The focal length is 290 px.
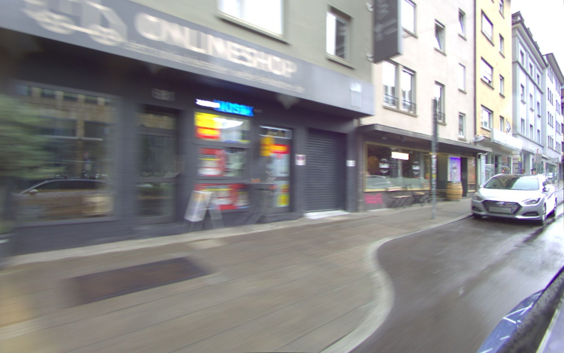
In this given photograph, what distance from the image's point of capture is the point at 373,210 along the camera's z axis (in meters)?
10.5

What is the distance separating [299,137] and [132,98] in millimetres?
4546

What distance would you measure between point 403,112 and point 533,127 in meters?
25.7

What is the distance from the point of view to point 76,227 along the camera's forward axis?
5310 mm

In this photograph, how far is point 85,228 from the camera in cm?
537

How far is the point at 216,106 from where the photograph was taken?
703cm

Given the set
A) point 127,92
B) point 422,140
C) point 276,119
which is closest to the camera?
point 127,92

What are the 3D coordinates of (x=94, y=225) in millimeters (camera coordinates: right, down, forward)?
(-3450, 946, 5476)

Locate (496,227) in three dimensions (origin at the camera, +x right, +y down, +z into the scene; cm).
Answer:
(655, 158, 876)

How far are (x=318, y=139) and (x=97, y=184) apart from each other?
6.31 metres

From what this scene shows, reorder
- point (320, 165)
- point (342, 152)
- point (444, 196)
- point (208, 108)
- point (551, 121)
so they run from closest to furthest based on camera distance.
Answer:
point (208, 108)
point (320, 165)
point (342, 152)
point (444, 196)
point (551, 121)

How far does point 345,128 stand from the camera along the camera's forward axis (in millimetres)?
9898

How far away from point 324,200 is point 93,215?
21.3 feet

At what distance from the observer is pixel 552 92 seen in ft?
115

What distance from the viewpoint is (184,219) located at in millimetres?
6521

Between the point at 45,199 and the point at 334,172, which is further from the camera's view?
the point at 334,172

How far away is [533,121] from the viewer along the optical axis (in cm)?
2866

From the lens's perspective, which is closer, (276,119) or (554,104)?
(276,119)

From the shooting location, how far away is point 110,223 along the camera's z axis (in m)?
5.70

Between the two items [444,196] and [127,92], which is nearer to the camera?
[127,92]

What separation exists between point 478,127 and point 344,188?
39.8ft

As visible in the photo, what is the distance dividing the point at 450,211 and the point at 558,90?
42.9m

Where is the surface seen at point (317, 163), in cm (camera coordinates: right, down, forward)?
(126, -31, 947)
